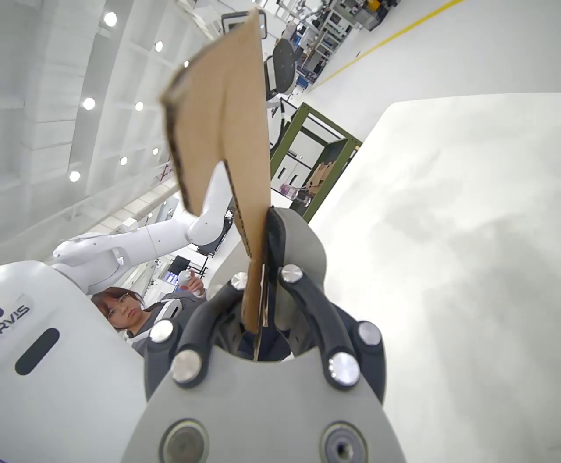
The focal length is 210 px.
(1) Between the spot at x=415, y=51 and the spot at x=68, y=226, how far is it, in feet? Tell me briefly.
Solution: Estimated: 22.0 ft.
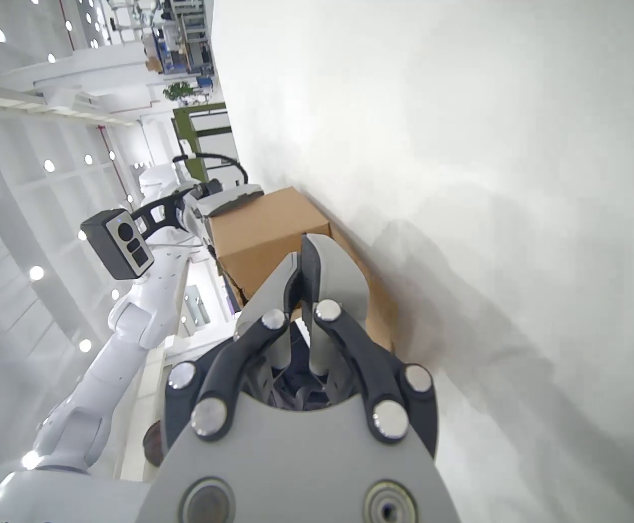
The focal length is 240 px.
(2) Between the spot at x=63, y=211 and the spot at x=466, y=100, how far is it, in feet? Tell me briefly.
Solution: Estimated: 21.8 ft.
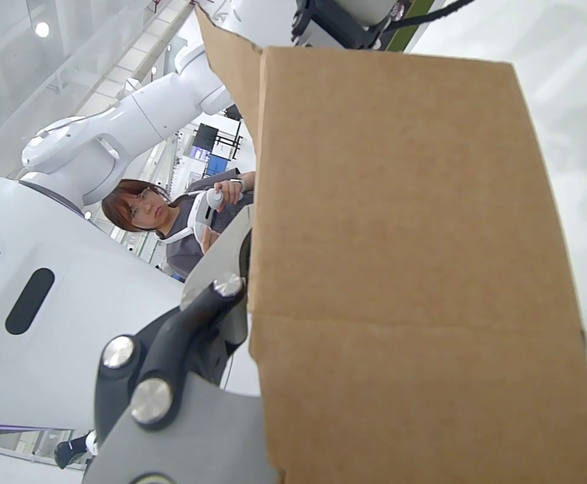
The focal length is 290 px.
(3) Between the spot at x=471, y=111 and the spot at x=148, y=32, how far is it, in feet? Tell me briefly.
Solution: Estimated: 24.4 ft.
